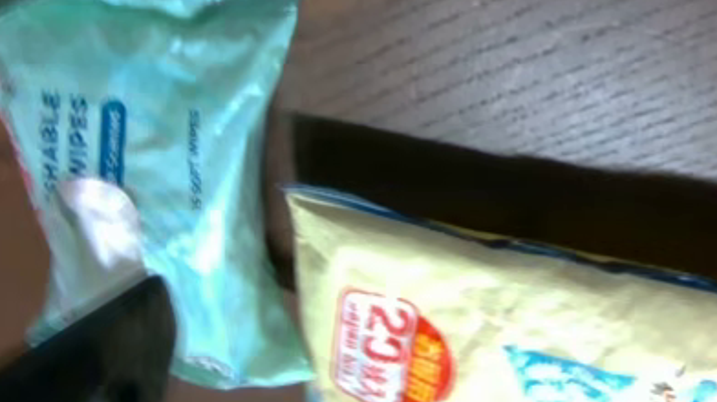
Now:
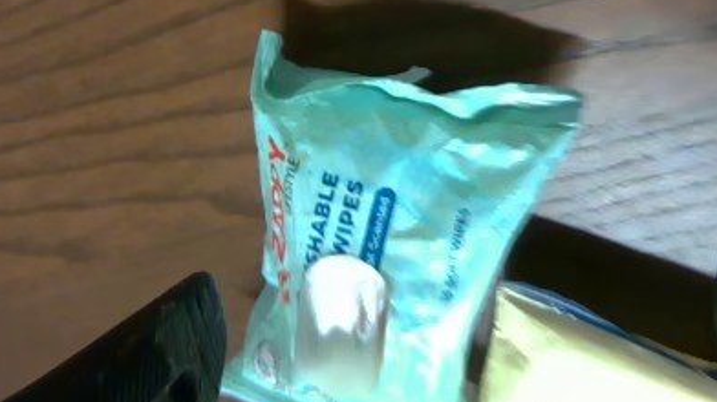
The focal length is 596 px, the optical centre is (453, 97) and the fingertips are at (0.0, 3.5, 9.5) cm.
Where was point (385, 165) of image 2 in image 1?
[107, 78]
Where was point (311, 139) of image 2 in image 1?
[25, 61]
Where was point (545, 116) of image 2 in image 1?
[267, 4]
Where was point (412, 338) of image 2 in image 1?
[171, 251]
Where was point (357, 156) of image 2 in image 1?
[76, 72]
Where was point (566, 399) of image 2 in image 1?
[363, 291]
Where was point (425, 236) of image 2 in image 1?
[161, 145]
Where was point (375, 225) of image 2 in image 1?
[110, 142]
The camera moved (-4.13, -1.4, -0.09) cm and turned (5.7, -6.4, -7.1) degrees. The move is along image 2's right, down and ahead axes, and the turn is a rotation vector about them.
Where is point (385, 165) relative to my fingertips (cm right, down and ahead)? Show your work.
Match in image 1: (107, 78)
Lens distortion: small
With the camera's turn undone = (107, 78) rotated by (-5.7, 6.4, 7.1) degrees = (192, 100)
Shift in x = 192 − 385 = -193 px
Pixels from centre = 192 − 453 = -261 px
Depth = (focal length × move right − pixels from centre × move ahead) / shift = (596 × (-4.13) − (-261) × (-0.09)) / (-193) = (-2461.48 − 23.49) / (-193) = -2484.97 / (-193) = 12.9 cm
Right of the camera = (x − centre x) × depth / focal length = (385 − 453) × 12.9 / 596 = -1.5 cm
Down from the camera = (y − centre y) × depth / focal length = (165 − 97) × 12.9 / 596 = 1.5 cm
Offset = (right, down, depth) − fingertips = (-1.5, 1.5, 12.9) − (0.0, 3.5, 9.5) = (-1.5, -2.0, 3.4) cm
If I closed now, would that point be between the fingertips? no
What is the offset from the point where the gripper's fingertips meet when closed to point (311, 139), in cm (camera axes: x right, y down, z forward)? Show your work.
Match in image 1: (25, 61)
Lens distortion: small
With the camera's turn undone = (25, 61) rotated by (-5.7, 6.4, 7.1) degrees = (124, 76)
Shift in x = 124 − 311 = -187 px
Pixels from centre = 124 − 453 = -329 px
Depth = (focal length × move right − pixels from centre × move ahead) / shift = (596 × (-4.13) − (-329) × (-0.09)) / (-187) = (-2461.48 − 29.61) / (-187) = -2491.09 / (-187) = 13.3 cm
Right of the camera = (x − centre x) × depth / focal length = (311 − 453) × 13.3 / 596 = -3.2 cm
Down from the camera = (y − centre y) × depth / focal length = (139 − 97) × 13.3 / 596 = 0.9 cm
Offset = (right, down, depth) − fingertips = (-3.2, 0.9, 13.3) − (0.0, 3.5, 9.5) = (-3.2, -2.6, 3.8) cm
If I closed now, would that point be between the fingertips? no
